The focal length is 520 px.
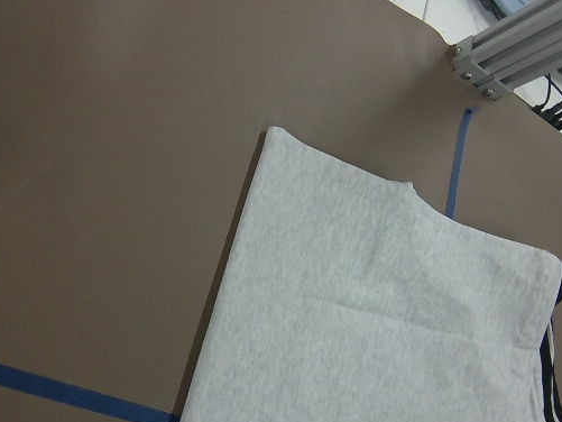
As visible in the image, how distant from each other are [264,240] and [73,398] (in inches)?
6.16

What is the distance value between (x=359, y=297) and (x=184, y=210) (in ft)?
0.503

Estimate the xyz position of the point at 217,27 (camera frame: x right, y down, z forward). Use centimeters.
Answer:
(-4.8, -13.9, 39.3)

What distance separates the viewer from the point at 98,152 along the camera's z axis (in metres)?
0.326

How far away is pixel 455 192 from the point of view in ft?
1.615

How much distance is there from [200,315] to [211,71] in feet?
0.578

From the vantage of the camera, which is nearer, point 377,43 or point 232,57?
point 232,57

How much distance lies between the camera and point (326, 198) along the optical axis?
1.338 ft

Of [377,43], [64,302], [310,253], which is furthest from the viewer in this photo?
[377,43]

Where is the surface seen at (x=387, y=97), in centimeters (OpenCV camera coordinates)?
(9.6, -10.3, 47.2)

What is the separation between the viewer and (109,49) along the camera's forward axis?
344 mm

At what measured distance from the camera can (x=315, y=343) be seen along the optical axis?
376 millimetres

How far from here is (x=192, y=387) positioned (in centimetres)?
32.3

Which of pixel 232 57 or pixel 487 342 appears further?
pixel 487 342

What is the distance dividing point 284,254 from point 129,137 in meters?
0.134

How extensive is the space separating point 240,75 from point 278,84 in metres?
0.034

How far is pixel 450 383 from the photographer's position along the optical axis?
1.430ft

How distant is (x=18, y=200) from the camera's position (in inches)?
11.65

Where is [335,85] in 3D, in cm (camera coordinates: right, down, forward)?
(4.7, -10.6, 44.3)

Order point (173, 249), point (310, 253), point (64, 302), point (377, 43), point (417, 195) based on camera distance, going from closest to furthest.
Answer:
point (64, 302), point (173, 249), point (310, 253), point (417, 195), point (377, 43)

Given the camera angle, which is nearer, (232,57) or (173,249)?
(173,249)

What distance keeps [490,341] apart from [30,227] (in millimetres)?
389

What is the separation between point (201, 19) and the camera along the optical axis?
1.270 feet
